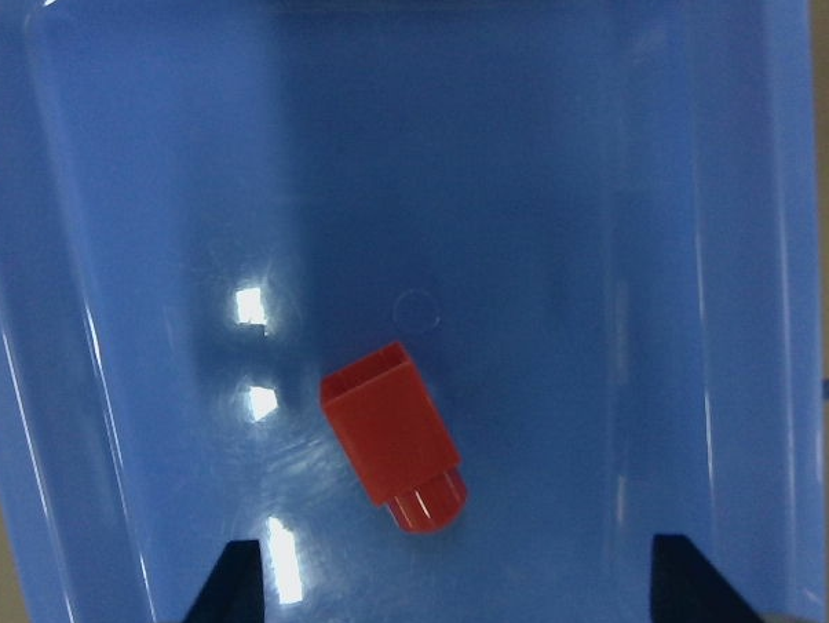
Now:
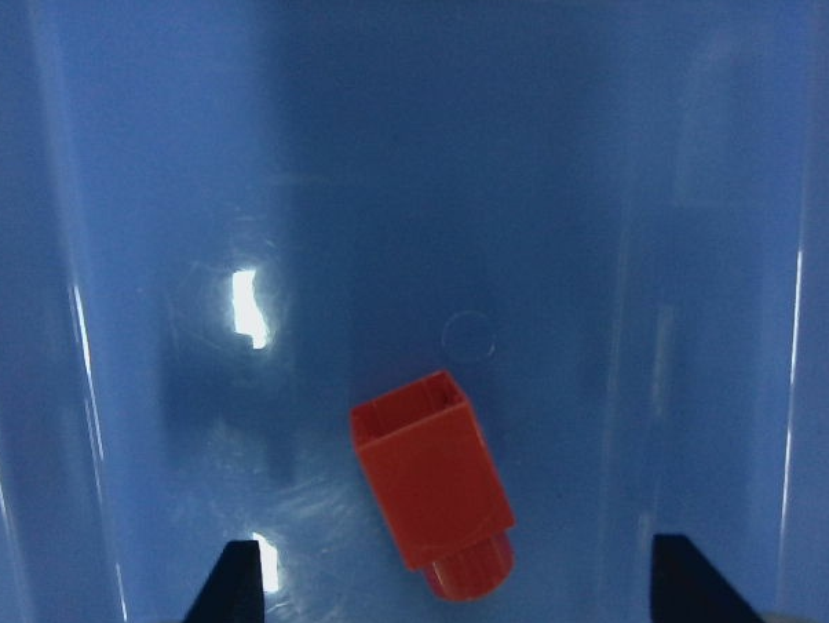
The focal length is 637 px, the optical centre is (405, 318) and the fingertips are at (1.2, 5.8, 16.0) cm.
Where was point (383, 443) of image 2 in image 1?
[342, 399]
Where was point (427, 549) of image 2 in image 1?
[388, 487]
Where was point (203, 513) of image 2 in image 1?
[204, 478]
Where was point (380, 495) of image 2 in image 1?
[344, 443]
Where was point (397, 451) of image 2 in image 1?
[354, 405]
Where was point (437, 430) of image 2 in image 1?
[385, 387]
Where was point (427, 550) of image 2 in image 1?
[388, 488]
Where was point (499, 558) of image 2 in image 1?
[453, 491]
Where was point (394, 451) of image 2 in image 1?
[352, 406]
